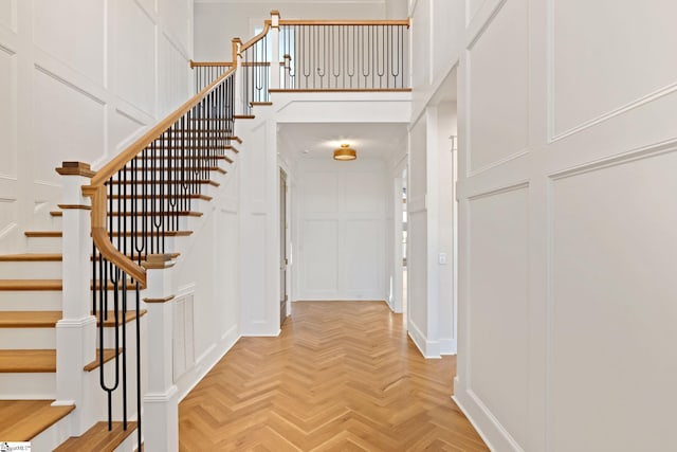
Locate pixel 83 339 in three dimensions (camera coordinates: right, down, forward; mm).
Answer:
(-1326, 587, 1840)

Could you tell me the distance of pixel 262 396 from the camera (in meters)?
2.95

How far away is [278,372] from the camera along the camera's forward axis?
3465mm

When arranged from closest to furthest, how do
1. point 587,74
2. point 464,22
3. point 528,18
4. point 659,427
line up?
1. point 659,427
2. point 587,74
3. point 528,18
4. point 464,22

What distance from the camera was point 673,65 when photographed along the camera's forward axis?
99 centimetres

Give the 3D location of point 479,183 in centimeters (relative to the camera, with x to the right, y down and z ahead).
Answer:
(95, -28, 239)

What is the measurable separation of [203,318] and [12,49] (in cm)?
261

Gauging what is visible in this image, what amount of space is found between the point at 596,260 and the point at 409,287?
11.3ft

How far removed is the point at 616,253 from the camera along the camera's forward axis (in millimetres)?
1208

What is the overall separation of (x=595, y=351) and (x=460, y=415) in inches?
64.1

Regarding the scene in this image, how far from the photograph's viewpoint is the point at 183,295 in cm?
299

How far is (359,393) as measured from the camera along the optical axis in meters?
2.98

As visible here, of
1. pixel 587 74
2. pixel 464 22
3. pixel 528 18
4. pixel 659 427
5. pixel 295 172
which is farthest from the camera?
pixel 295 172

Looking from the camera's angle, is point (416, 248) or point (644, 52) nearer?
point (644, 52)

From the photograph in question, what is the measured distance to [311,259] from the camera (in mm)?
7035

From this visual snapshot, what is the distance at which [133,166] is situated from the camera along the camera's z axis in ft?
7.86

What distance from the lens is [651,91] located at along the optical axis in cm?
105

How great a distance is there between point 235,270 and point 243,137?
173 centimetres

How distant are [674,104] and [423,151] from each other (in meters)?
3.00

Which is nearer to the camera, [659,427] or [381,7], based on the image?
[659,427]

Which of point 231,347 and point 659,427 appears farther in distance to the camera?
point 231,347

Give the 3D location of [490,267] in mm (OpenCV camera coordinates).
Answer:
(961, 261, 2244)

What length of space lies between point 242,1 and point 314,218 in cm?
451
